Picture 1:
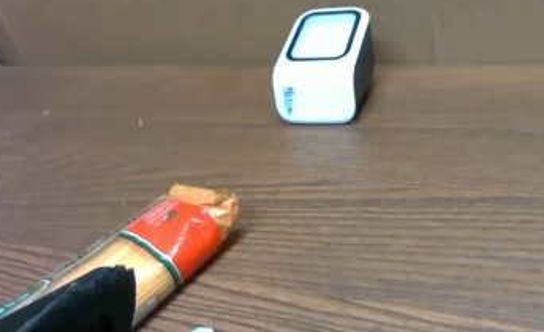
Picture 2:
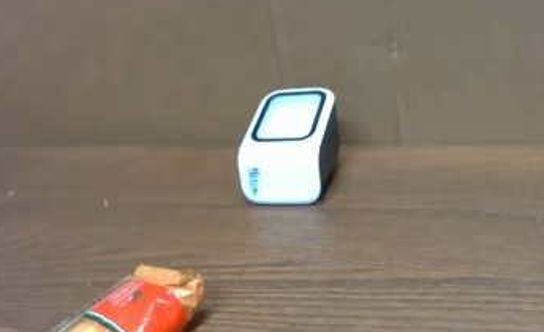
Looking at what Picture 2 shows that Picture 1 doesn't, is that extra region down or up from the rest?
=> Up.
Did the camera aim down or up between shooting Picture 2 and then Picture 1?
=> Down.
